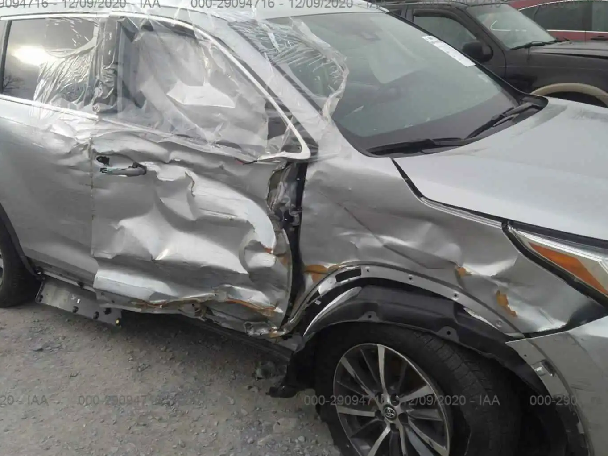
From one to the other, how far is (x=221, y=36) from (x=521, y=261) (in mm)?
1578

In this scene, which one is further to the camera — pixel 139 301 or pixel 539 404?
pixel 139 301

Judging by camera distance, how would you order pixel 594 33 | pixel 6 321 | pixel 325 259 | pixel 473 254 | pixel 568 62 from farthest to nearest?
pixel 594 33 > pixel 568 62 > pixel 6 321 > pixel 325 259 > pixel 473 254

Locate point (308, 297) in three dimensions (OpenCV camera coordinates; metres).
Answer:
(0.02, 0.28, 2.46)

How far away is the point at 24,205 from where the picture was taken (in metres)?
3.43

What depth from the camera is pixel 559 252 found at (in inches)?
74.1

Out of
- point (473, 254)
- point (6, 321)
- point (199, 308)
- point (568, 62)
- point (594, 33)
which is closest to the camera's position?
point (473, 254)

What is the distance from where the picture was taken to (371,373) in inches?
94.5

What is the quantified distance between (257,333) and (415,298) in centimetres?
86

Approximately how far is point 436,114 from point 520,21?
523 cm

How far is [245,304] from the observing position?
8.73ft

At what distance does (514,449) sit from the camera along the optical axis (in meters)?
2.20

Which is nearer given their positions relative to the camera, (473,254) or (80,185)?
(473,254)

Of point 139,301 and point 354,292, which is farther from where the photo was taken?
point 139,301

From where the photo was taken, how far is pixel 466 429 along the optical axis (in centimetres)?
217

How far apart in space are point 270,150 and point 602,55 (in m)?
5.01

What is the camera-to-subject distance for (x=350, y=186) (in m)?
2.26

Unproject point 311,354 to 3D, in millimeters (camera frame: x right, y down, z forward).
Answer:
(32, 534, 2571)

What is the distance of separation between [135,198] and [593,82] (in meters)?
5.04

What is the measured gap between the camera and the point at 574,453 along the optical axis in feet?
6.57

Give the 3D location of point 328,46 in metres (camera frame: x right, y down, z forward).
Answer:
(0.11, -0.83, 2.81)

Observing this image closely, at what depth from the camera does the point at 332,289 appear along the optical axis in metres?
2.36

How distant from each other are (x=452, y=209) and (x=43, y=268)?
2.64m
